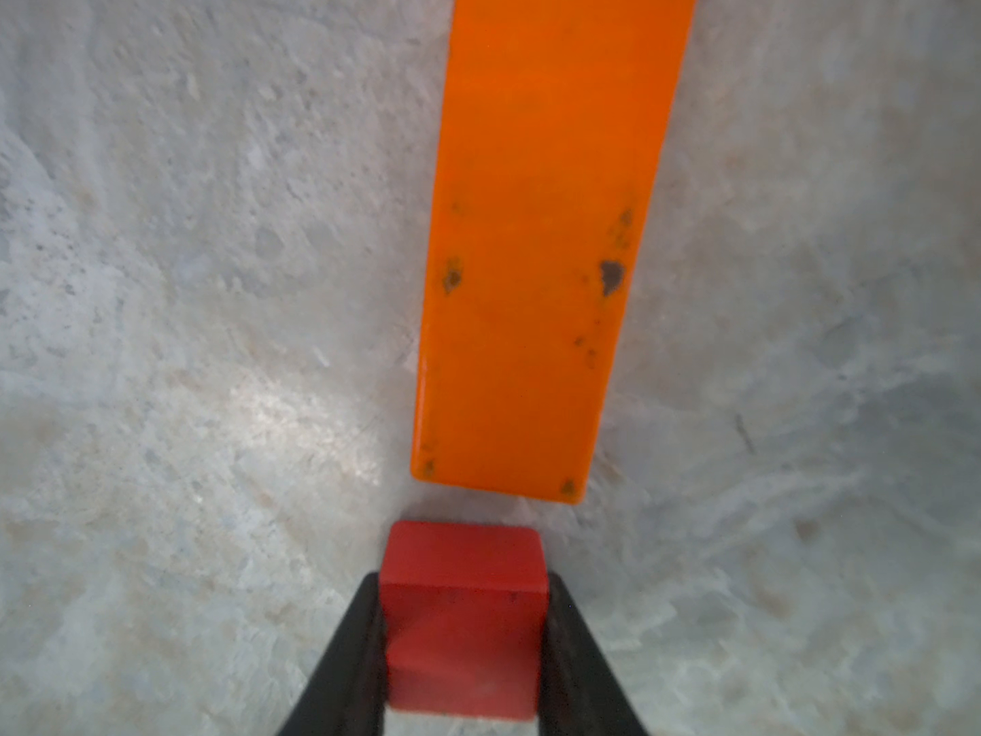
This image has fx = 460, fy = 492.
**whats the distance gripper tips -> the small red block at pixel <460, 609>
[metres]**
Approx. 0.016 metres

